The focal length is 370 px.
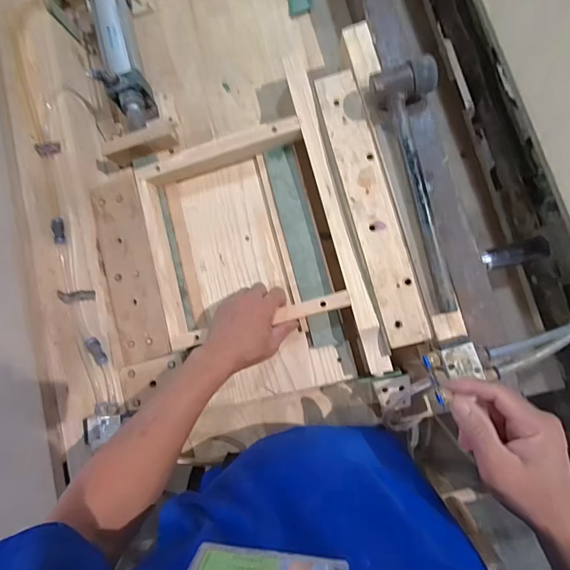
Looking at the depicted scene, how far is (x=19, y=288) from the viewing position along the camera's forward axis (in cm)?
49.2

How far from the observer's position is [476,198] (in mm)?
583

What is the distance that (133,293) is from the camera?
0.553 m

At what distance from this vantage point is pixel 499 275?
0.579 metres

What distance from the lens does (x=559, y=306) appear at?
55.1cm

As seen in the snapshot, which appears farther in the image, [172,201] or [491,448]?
[172,201]

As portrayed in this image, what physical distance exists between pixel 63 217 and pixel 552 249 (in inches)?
27.53

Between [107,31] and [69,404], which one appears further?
[107,31]

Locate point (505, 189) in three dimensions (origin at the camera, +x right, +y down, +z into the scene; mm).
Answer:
(338, -149, 590)

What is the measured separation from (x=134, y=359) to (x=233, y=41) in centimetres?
55.9

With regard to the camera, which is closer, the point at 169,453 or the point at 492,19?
the point at 169,453

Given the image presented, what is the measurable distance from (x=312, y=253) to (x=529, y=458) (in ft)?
1.144

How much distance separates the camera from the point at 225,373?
465mm

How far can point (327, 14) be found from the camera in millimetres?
607

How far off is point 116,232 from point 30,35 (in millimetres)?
369

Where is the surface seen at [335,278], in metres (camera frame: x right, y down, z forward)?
(0.075, -0.011, 0.574)

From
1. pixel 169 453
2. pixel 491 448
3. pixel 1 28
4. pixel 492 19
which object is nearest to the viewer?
pixel 491 448

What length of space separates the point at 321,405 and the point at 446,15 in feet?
2.162

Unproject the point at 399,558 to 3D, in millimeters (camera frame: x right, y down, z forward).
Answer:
(78, 187, 275)

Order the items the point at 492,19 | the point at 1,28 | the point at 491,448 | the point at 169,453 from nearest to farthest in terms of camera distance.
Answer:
the point at 491,448
the point at 169,453
the point at 492,19
the point at 1,28

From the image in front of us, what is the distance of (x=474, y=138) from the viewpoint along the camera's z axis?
0.587 metres

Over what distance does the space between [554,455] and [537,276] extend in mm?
307

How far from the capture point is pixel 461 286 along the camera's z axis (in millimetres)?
506
